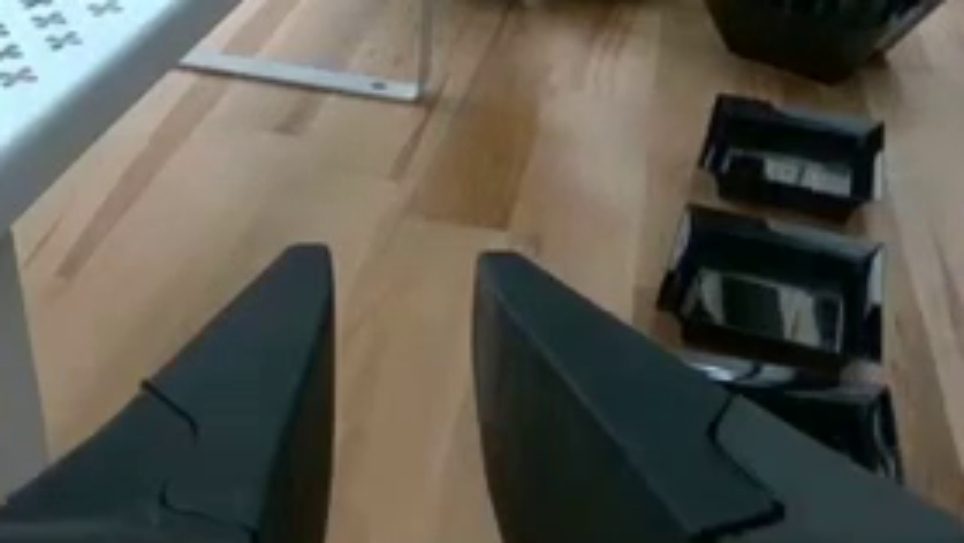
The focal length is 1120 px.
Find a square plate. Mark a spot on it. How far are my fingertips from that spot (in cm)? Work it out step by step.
Where the fingertips would meet: pixel (425, 310), depth ≈ 11.0 cm
Square plate: pixel (792, 157), depth ≈ 42.8 cm
Ahead = object depth - fingertip depth = 42.8 - 11.0 = 31.8 cm
Right of the fingertips ≈ 17.1 cm
Down from the fingertips ≈ -0.3 cm
Straight-line distance = sqrt(ahead^2 + right^2 + down^2) = sqrt(31.8^2 + 17.1^2 + (-0.3)^2) = 36.1 cm
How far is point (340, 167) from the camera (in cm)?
43.4
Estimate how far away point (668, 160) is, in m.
0.437
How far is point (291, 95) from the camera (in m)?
0.489
